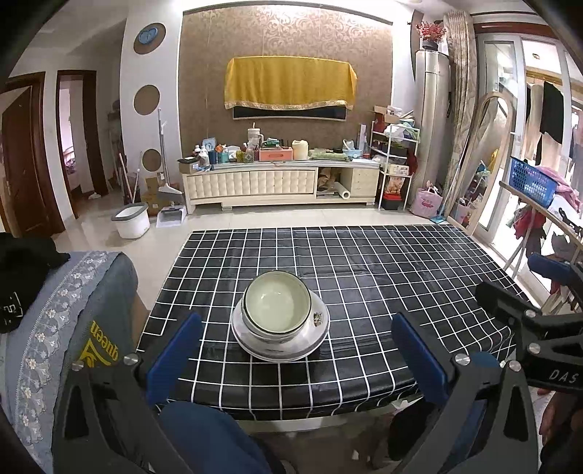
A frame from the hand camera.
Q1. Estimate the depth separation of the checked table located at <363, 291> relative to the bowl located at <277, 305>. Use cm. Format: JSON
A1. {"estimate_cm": 18.2}

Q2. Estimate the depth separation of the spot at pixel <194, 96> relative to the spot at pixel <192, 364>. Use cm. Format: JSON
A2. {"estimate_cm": 123.3}

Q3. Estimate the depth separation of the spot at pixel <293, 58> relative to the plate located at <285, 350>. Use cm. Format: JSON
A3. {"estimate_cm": 110.9}

